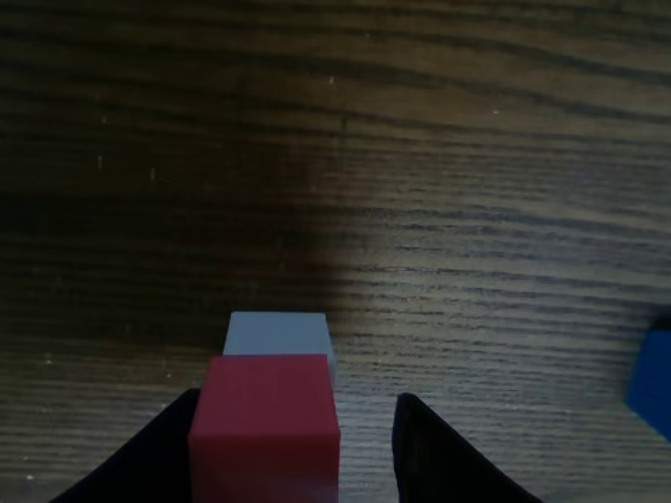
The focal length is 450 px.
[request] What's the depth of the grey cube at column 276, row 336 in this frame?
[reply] About 109 mm
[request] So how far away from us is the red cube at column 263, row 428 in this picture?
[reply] About 70 mm
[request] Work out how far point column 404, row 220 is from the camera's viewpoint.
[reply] About 122 mm
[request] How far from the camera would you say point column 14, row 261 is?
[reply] About 112 mm
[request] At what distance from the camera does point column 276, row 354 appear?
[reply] About 91 mm
